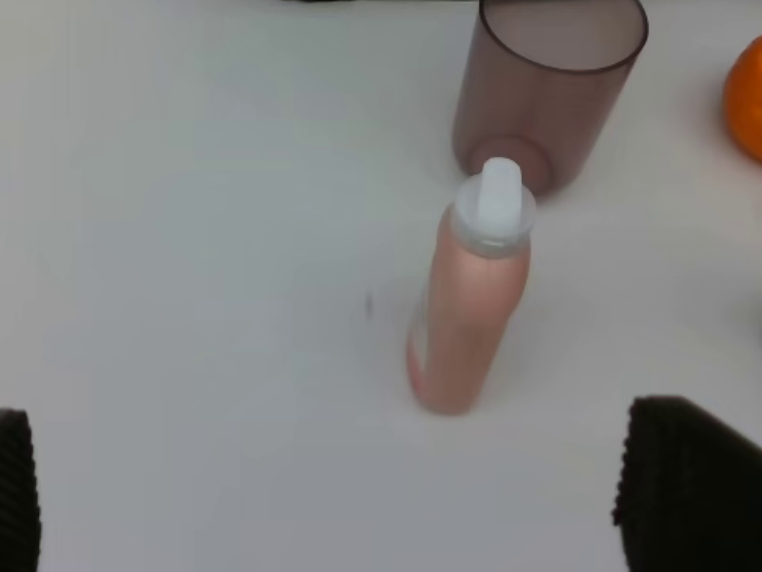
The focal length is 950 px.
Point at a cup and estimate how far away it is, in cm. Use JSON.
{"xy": [549, 68], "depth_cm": 38.1}
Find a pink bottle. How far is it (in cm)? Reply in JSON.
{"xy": [472, 297], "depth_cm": 33.4}
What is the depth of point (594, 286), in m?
0.440
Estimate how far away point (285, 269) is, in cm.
43.7
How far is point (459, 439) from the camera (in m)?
0.393
